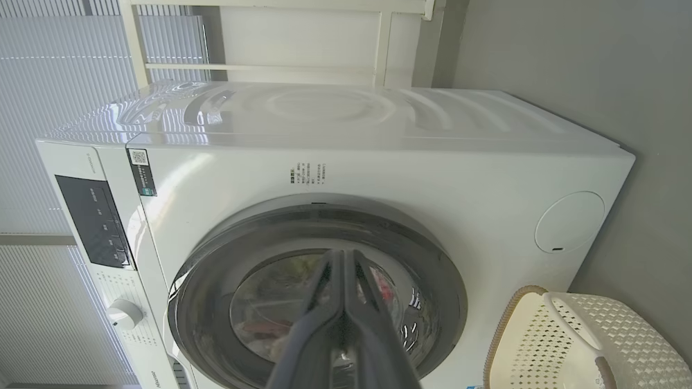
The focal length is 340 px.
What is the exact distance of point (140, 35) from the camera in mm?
930

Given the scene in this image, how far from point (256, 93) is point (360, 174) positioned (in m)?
0.304

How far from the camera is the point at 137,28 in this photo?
2.992 feet

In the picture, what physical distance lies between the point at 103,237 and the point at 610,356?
0.655 metres

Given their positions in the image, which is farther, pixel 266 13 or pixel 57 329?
pixel 57 329

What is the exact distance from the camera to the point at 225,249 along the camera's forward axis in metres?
0.424

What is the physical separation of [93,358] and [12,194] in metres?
0.880

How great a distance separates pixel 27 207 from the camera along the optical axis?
1.181 metres

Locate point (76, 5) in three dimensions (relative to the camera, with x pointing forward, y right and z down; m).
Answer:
(0.937, -0.792, -0.560)

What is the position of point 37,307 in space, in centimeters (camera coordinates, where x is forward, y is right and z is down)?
(135.8, -134.5, 49.5)

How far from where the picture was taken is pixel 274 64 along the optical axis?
1031mm

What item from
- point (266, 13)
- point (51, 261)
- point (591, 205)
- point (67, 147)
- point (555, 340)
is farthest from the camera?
point (51, 261)

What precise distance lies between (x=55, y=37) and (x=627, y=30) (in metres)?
1.395

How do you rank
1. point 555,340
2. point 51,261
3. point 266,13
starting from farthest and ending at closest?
point 51,261
point 266,13
point 555,340

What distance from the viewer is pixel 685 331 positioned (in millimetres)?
385

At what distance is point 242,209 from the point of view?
43.6 cm

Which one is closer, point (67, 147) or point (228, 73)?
point (67, 147)

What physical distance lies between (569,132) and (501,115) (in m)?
0.100

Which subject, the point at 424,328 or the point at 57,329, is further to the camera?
the point at 57,329

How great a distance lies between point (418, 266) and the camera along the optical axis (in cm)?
45.0

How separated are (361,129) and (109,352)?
1.770 meters

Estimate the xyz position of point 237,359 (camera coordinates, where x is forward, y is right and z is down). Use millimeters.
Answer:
(554, -183, 281)

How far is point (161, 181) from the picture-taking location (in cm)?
41.4
